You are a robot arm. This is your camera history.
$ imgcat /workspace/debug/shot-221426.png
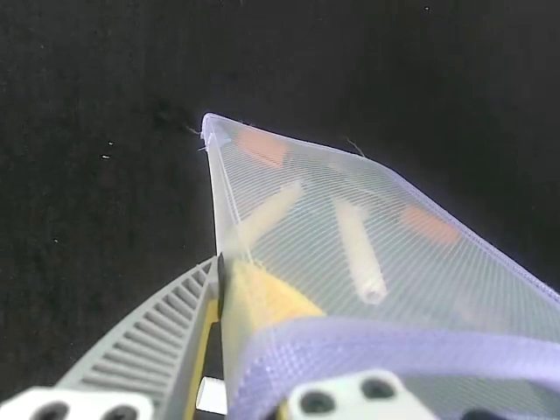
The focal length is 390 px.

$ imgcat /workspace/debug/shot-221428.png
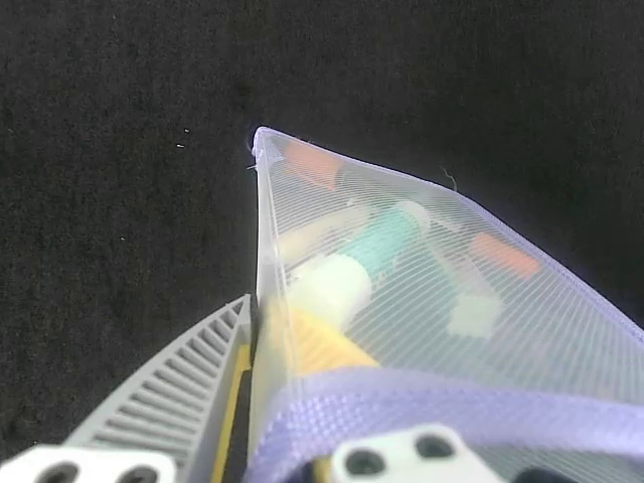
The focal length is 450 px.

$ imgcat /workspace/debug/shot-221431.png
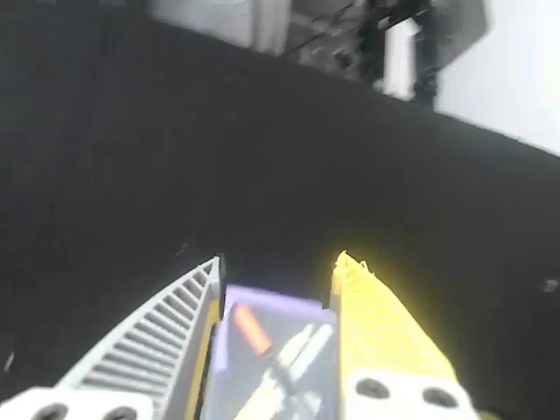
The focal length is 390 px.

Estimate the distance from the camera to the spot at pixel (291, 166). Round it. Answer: The camera is separated from the spot at pixel (291, 166) by 42cm.
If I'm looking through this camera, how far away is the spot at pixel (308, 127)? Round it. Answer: The scene depth at the spot at pixel (308, 127) is 44cm.
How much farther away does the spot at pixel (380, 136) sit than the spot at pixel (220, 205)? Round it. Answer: Subtracting the depth of the spot at pixel (220, 205) from that of the spot at pixel (380, 136) gives 7cm.
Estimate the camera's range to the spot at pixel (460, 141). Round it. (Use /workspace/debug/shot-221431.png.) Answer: The scene depth at the spot at pixel (460, 141) is 48cm.
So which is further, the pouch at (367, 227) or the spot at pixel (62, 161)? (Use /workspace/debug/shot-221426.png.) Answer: Looking at the pouch at (367, 227) and the spot at pixel (62, 161), the one further back is the spot at pixel (62, 161).
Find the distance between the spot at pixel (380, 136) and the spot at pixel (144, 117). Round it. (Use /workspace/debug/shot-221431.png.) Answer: The estimated distance from the spot at pixel (144, 117) to the spot at pixel (380, 136) is 26cm.
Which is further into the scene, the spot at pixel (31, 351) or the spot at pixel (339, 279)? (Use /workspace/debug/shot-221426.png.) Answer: Out of the spot at pixel (31, 351) and the spot at pixel (339, 279), the one further from the camera is the spot at pixel (31, 351).
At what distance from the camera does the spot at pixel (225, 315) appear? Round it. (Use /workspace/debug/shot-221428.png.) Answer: The range from the camera to the spot at pixel (225, 315) is 12cm.
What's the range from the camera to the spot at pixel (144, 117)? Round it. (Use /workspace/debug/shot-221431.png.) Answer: The photo places the spot at pixel (144, 117) at a depth of 39cm.
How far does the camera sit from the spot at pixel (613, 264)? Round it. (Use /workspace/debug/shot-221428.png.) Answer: Measured from the camera, the spot at pixel (613, 264) is 31cm away.
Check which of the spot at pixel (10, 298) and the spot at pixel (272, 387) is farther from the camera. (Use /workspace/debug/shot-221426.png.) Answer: Of the spot at pixel (10, 298) and the spot at pixel (272, 387), the more remote from the camera is the spot at pixel (10, 298).
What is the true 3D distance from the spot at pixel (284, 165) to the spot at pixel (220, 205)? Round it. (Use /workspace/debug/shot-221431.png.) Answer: distance from the spot at pixel (284, 165) to the spot at pixel (220, 205) is roughly 8cm
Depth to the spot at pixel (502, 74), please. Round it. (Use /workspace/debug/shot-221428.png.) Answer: The z-distance from the camera to the spot at pixel (502, 74) is 31cm.
